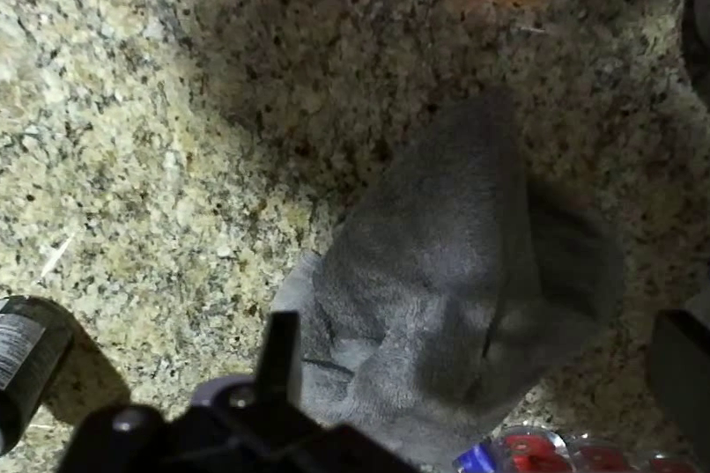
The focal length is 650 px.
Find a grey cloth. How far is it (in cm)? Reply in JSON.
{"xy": [458, 291], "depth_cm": 37.0}
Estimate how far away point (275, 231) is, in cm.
46.4
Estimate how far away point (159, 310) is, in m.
0.486
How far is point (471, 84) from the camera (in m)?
0.426
